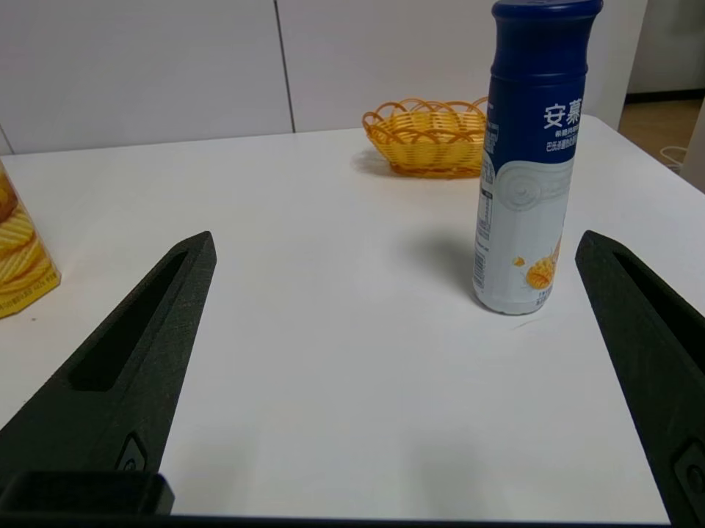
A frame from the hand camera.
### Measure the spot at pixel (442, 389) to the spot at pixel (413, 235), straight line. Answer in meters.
0.169 m

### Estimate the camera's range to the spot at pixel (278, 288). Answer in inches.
14.0 in

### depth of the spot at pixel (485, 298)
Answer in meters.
0.308 m

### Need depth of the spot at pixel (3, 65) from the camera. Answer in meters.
0.607 m

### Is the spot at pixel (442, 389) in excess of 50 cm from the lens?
No

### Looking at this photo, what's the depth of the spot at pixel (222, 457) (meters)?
0.238 m

